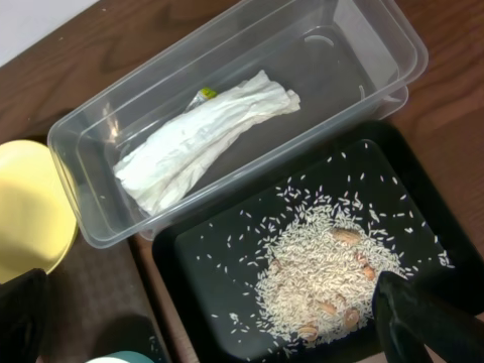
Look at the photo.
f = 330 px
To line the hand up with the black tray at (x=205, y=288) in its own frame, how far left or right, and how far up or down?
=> 4mm left, 191mm down
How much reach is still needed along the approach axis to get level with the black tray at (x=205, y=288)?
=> 210mm
